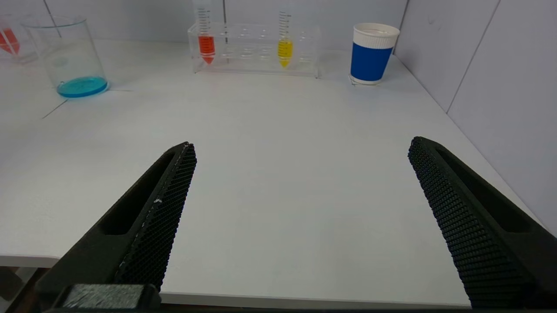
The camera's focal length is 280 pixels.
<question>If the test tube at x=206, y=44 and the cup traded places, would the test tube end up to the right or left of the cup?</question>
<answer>Right.</answer>
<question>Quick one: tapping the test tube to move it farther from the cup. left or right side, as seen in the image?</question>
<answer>Right.</answer>
